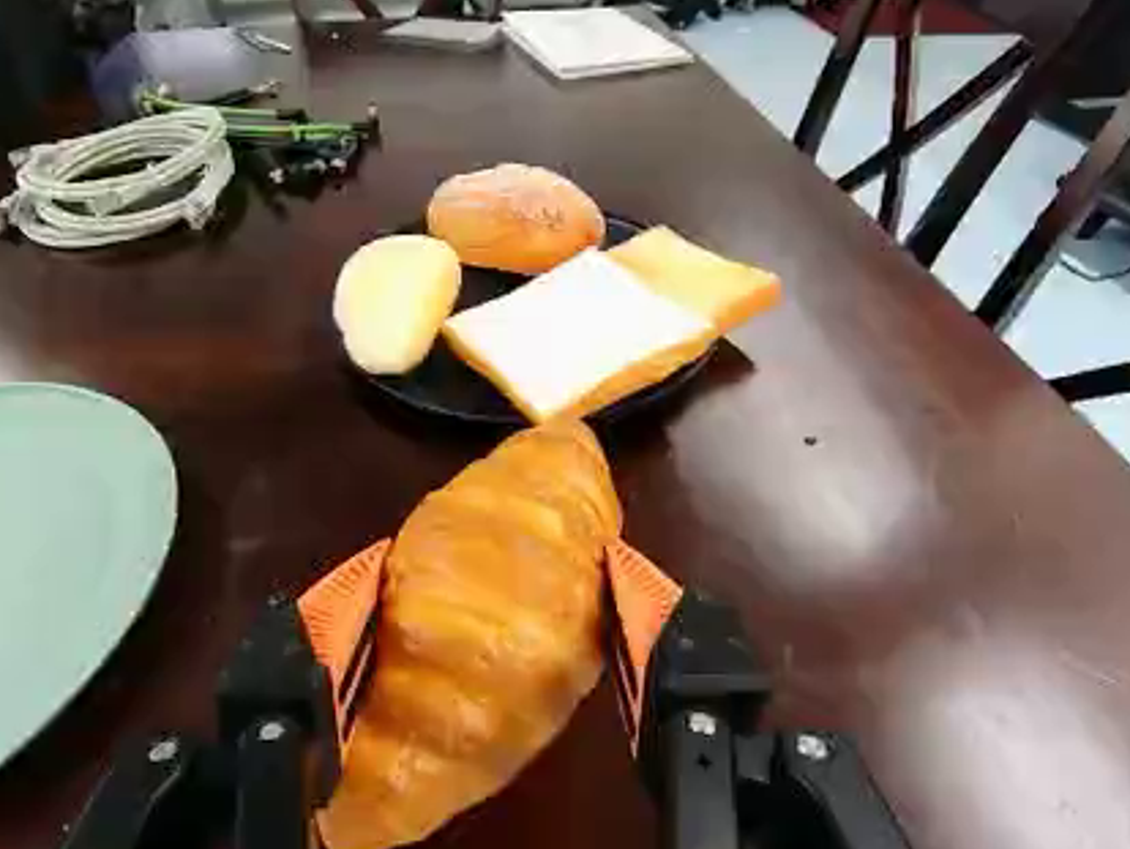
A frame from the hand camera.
If the photo were read like a map with north at the top, which of the white notebook or the bun would be further south?
=> the bun
If the arm drove the camera straight at either of the bun or the white notebook at the same speed, which would leave more time to stop before impact?
=> the white notebook
Towing the croissant and the white notebook away from the lens together, is the croissant the trailing one?
=> yes
